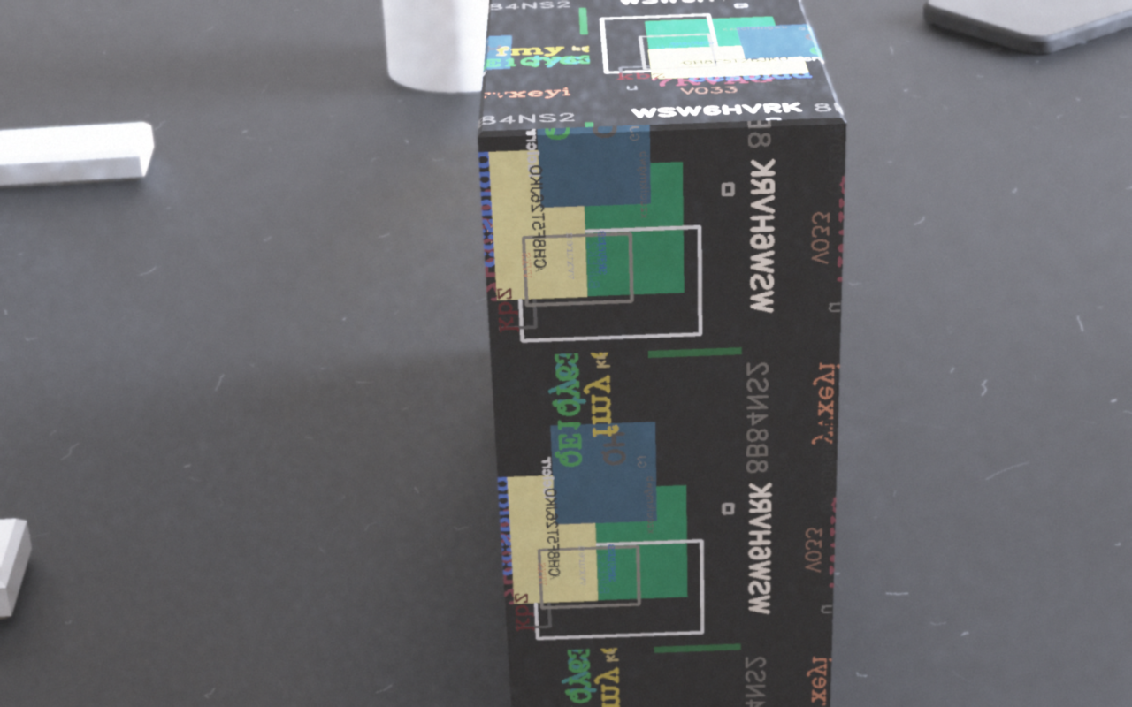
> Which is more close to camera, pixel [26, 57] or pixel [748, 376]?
Pixel [748, 376].
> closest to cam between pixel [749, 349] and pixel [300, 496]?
Pixel [749, 349].
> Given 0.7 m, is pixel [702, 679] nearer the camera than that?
Yes.
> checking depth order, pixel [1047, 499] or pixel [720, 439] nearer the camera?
Pixel [720, 439].
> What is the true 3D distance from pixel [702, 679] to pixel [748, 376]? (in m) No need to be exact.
0.06 m.
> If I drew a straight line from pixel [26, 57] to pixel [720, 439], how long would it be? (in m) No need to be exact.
0.58 m.
